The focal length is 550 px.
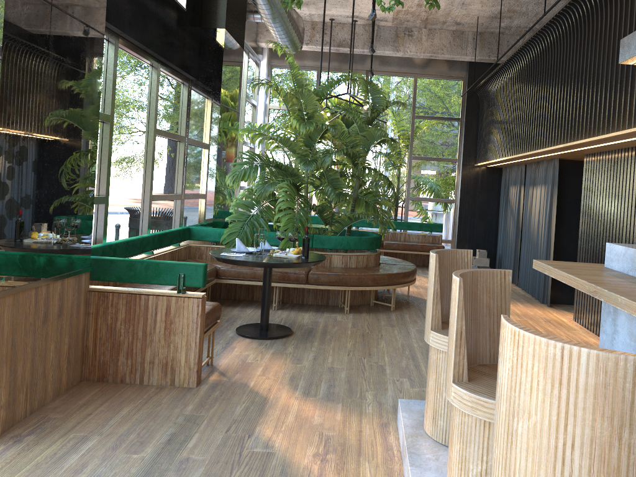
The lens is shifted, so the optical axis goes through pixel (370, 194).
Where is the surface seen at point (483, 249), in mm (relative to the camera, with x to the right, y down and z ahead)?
(2215, 1078, 10809)

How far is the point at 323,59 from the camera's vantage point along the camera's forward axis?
1088 centimetres

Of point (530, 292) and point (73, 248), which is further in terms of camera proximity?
point (530, 292)

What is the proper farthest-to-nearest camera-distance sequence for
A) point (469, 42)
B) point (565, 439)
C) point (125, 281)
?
point (469, 42) → point (125, 281) → point (565, 439)

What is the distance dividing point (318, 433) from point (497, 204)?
8188 mm

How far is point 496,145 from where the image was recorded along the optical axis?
361 inches

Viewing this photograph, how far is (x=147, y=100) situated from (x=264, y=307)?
2.43 meters

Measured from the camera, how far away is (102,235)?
4.75 m

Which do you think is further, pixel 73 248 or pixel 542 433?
pixel 73 248

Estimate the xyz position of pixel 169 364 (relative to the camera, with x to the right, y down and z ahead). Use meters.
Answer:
(-1.38, 1.17, 3.77)

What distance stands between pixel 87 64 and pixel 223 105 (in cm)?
331

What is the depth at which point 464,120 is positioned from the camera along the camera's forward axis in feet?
35.4

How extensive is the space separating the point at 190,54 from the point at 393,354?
4134 millimetres

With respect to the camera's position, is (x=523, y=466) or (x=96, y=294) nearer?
(x=523, y=466)

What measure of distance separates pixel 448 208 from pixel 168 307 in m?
7.85

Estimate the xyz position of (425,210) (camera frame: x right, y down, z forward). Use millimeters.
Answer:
(1103, 329, 11026)

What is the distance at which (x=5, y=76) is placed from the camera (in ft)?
9.14

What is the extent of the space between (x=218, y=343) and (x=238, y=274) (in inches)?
55.2

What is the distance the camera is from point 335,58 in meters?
10.9

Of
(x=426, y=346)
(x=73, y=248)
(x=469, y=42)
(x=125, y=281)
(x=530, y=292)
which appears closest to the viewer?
(x=73, y=248)

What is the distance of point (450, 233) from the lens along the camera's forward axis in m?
11.0

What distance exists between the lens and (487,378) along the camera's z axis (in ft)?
7.18

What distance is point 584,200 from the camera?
6644mm
